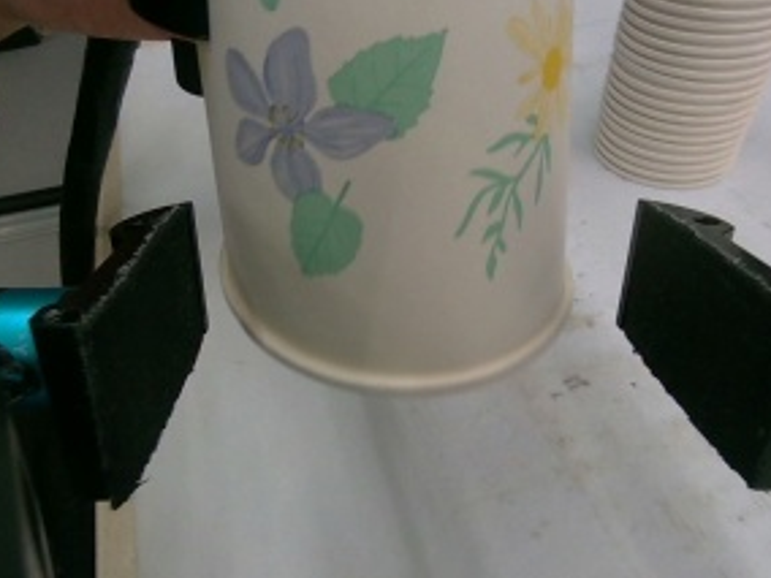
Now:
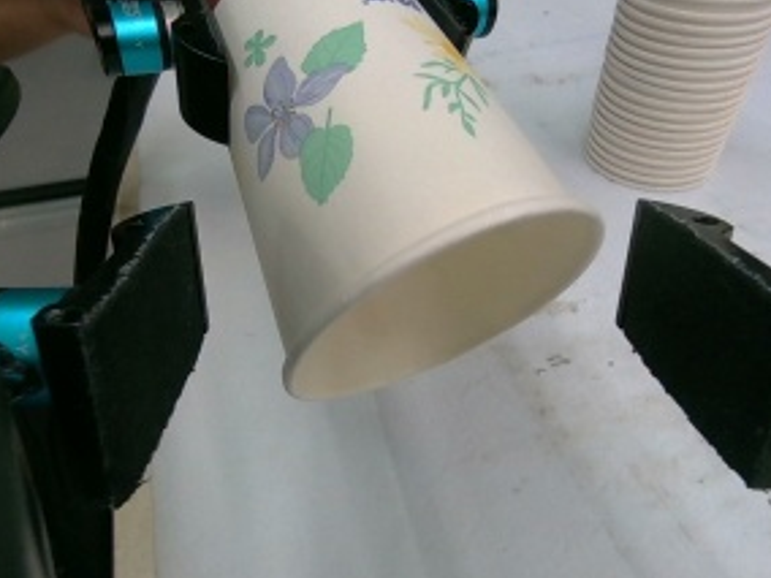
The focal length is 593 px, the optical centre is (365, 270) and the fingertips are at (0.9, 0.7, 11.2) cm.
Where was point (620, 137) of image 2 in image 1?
[632, 131]
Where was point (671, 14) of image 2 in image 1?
out of view
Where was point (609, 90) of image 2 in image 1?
[620, 82]
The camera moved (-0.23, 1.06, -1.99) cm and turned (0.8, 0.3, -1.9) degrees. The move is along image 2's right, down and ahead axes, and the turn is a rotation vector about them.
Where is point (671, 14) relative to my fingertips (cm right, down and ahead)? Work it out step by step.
In image 1: out of view, so can't triangulate
Depth ≈ 26.6 cm
Right of the camera ≈ 13.9 cm
Down from the camera ≈ -11.6 cm
Offset = (right, down, depth) − fingertips = (13.9, -11.6, 26.6) − (0.9, 0.7, 11.2) = (13.0, -12.3, 15.4) cm
Between the fingers? no
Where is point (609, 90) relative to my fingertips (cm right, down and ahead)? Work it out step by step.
In image 1: (620, 82)
Lens distortion: small
Corrected for the turn = (620, 82) rotated by (-0.8, -0.3, 1.9) degrees = (621, 100)
Parallax in x = 621 − 609 = 12 px
Pixels from centre = 621 − 365 = 256 px
Depth = (focal length × move right − pixels from centre × move ahead) ÷ parallax = (593 × (-0.23) − 256 × (-1.99)) ÷ 12 = (-136.39 − (-509.44)) ÷ 12 = 373.05 ÷ 12 = 31.1 cm
Right of the camera = (x − centre x) × depth ÷ focal length = (609 − 365) × 31.1 ÷ 593 = 12.8 cm
Down from the camera = (y − centre y) × depth ÷ focal length = (90 − 270) × 31.1 ÷ 593 = -9.4 cm
Offset = (right, down, depth) − fingertips = (12.8, -9.4, 31.1) − (0.9, 0.7, 11.2) = (11.9, -10.1, 19.9) cm
Between the fingers? no
